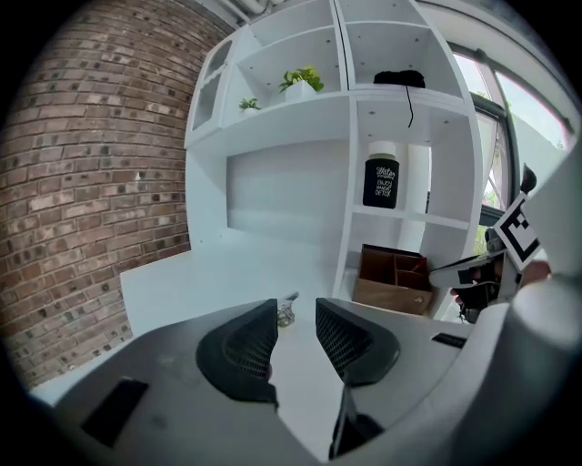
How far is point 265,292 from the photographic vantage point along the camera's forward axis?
0.36 m

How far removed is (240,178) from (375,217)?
737 millimetres

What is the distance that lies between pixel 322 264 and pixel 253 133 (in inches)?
22.20

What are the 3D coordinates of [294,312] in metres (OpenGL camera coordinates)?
(0.002, -0.189, -0.297)

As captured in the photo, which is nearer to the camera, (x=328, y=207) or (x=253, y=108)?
(x=253, y=108)

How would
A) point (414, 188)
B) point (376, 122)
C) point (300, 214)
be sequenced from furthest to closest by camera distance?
point (300, 214), point (414, 188), point (376, 122)

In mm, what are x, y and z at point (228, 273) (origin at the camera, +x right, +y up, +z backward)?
(-225, -143, -443)

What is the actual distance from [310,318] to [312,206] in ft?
1.52

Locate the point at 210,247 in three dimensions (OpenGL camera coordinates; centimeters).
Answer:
(-43.2, -7.7, -65.3)

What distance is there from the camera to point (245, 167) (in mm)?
724

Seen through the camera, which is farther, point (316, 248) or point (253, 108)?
point (316, 248)

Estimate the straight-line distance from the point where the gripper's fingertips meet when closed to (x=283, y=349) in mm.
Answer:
187

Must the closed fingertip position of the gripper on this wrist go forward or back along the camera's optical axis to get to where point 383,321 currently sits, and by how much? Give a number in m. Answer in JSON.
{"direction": "back", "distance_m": 0.056}

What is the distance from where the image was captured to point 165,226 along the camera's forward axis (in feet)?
1.82

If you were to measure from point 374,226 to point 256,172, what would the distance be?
638 mm

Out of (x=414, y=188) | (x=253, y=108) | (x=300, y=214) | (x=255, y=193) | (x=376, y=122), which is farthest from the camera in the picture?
(x=255, y=193)

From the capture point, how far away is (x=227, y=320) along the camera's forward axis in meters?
0.06

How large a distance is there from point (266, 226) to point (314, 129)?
509mm

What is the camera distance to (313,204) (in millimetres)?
616

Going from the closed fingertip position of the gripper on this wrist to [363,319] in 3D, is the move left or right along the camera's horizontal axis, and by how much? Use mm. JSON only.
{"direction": "right", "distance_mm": 29}

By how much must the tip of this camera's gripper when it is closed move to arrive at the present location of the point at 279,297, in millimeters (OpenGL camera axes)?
(-45, -120, -237)

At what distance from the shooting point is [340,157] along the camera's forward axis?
0.52 m

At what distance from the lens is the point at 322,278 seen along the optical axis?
0.45 metres

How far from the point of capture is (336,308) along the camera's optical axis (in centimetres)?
7.6

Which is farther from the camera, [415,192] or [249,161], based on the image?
[249,161]

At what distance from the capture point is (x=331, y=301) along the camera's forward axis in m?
0.09

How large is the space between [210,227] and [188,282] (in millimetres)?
383
